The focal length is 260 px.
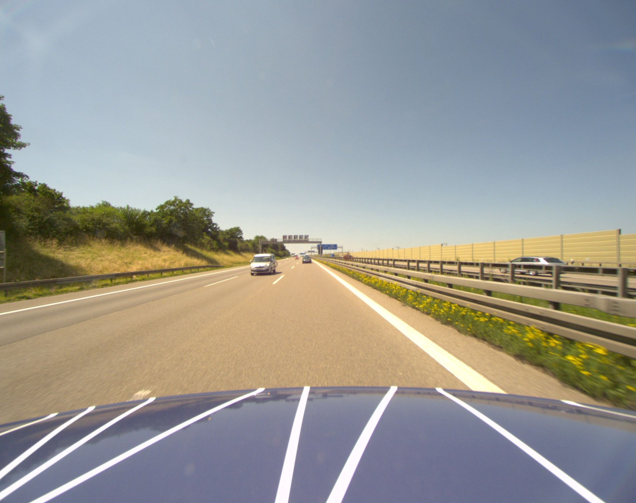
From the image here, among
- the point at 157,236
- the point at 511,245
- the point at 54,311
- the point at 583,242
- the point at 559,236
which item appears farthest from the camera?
the point at 157,236

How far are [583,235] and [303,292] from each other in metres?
31.7

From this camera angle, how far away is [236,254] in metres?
70.6

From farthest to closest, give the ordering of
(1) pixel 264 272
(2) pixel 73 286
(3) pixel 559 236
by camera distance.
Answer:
(3) pixel 559 236 → (1) pixel 264 272 → (2) pixel 73 286

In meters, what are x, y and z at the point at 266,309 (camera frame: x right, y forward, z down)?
(-1.67, 8.04, 1.84)

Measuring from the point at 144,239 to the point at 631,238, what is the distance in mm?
54614

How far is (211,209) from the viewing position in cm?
6464

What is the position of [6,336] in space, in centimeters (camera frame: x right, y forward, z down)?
(-740, 570, 200)

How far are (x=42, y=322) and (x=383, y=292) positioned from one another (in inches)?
422

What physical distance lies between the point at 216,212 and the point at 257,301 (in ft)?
208

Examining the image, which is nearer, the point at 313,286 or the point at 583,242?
the point at 313,286

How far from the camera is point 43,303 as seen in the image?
407 inches

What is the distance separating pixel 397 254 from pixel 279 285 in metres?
71.4

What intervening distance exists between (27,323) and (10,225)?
753 inches

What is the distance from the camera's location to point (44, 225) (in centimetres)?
2114

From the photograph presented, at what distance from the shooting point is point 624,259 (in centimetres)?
2388

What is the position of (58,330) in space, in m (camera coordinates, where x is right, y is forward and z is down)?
(-6.48, 6.07, 1.97)

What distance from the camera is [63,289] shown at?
15.2 metres

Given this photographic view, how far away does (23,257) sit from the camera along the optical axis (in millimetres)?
16592

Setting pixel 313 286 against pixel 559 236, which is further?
pixel 559 236

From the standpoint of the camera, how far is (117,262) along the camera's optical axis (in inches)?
934

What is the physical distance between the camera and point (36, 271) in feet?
52.5

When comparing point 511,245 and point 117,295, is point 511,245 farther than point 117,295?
Yes
